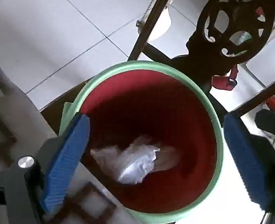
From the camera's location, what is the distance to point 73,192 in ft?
0.652

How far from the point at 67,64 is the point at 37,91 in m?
0.205

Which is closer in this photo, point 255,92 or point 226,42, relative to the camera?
point 226,42

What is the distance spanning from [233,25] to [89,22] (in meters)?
0.941

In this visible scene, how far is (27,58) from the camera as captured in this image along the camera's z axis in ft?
3.314

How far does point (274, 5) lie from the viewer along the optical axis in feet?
1.232

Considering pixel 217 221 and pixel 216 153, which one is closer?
pixel 216 153

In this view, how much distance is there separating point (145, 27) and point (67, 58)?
630 mm

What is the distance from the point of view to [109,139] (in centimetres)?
49.4

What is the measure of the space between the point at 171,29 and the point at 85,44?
0.580 m

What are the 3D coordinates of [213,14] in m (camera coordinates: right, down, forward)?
(0.175, -0.216, 0.466)

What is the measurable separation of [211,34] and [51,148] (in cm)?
49.7

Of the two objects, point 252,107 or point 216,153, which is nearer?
point 216,153

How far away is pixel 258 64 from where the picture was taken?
1385 millimetres

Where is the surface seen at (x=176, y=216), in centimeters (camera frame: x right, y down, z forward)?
(4.7, 14.0, 27.7)

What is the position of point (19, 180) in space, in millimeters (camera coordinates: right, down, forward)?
(-43, 27, 74)

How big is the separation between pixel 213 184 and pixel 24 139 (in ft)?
0.861

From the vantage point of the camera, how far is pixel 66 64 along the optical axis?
3.500ft

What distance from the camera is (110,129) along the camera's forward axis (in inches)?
19.48

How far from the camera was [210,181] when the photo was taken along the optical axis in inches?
12.98

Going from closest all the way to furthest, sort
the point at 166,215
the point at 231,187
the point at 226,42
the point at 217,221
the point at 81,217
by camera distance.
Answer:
the point at 81,217, the point at 166,215, the point at 226,42, the point at 217,221, the point at 231,187

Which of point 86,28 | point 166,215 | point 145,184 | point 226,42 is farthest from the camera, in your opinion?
point 86,28

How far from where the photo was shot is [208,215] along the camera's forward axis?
986mm
